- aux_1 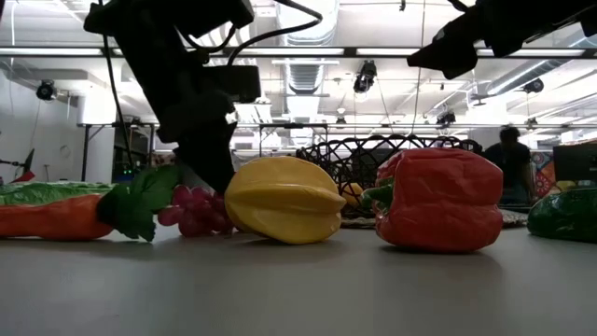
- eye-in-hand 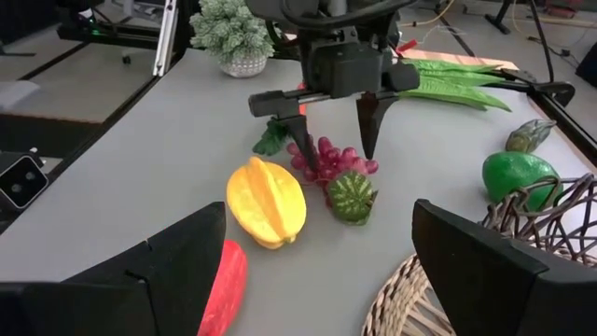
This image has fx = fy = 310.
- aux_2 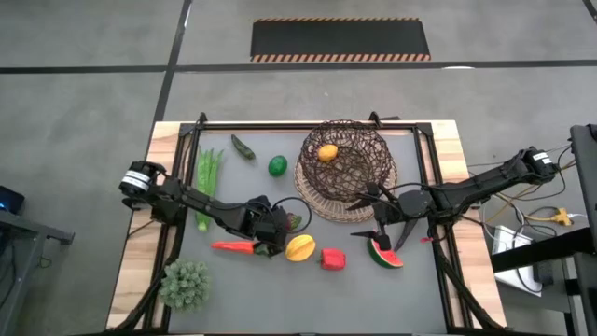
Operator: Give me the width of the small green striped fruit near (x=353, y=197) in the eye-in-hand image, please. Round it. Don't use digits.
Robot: Five centimetres.
